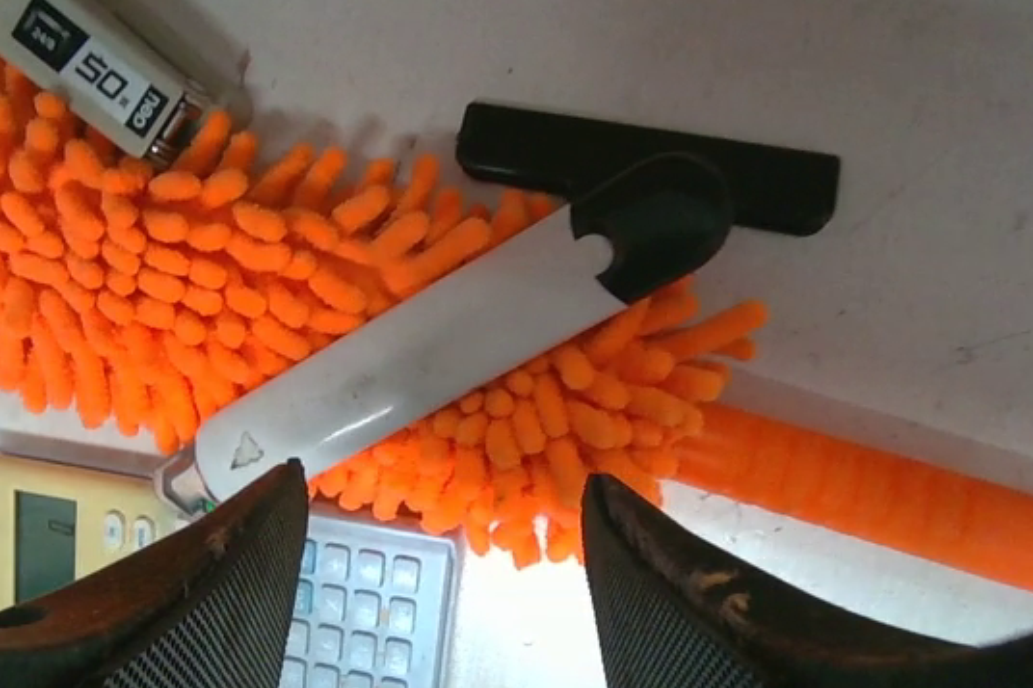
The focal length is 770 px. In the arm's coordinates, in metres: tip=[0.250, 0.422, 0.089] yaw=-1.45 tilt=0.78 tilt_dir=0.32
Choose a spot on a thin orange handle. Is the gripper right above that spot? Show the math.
Thin orange handle: at (918, 486)
Spot straight below the gripper: (478, 449)
Error right in the picture ≈ 0.108 m
Error up in the picture ≈ -0.008 m
Picture right, in the arm's axes = (cos(yaw), sin(yaw)) = (cos(-1.45), sin(-1.45)) = (0.121, -0.993)
Picture up, in the arm's axes = (-sin(yaw), cos(yaw)) = (0.993, 0.121)
Move = error right · picture right + error up · picture up = 0.108 · (0.121, -0.993) + (-0.008) · (0.993, 0.121) = (0.005, -0.108) m
Goal = tip + move = (0.250, 0.422) + (0.005, -0.108) = (0.255, 0.314) m
Length of the move = √(0.005² + (-0.108)²) = 0.108 m
Lined up (within 0.02 m)? 0.108 ≥ 0.02, so no
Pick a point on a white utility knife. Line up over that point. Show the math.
White utility knife: at (417, 342)
Spot straight below the gripper: (478, 449)
Error right in the picture ≈ -0.014 m
Error up in the picture ≈ 0.026 m
Picture right, in the arm's axes = (cos(yaw), sin(yaw)) = (cos(-1.45), sin(-1.45)) = (0.121, -0.993)
Picture up, in the arm's axes = (-sin(yaw), cos(yaw)) = (0.993, 0.121)
Move = error right · picture right + error up · picture up = -0.014 · (0.121, -0.993) + 0.026 · (0.993, 0.121) = (0.024, 0.017) m
Goal = tip + move = (0.250, 0.422) + (0.024, 0.017) = (0.274, 0.439) m
Length of the move = √(0.024² + 0.017²) = 0.029 m
Lined up before moving (within 0.02 m)? 0.029 ≥ 0.02, so no
